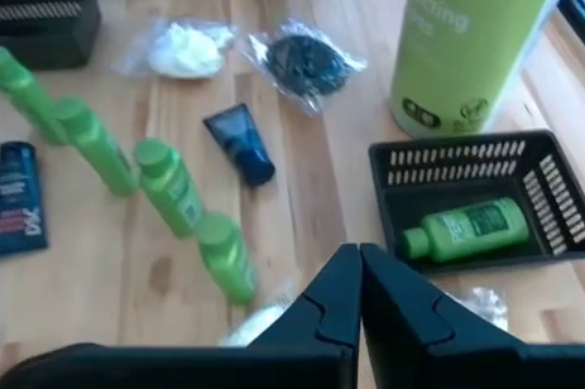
Q: Pick the nearer of the packet located at (310,68) and the cap located at (214,230).
A: cap
Q: Would the green bottle located at (484,226) make it through a 8 centimeters-wide passage? (yes/no)
A: yes
Q: Let me know the length of the green bottle located at (484,226). (Unit: cm)
A: 9.9
Q: how wide would u say the cap located at (214,230) is
(Unit: cm)
A: 2.3
Q: What's the depth to the green bottle located at (484,226) (cm)?
A: 31.5
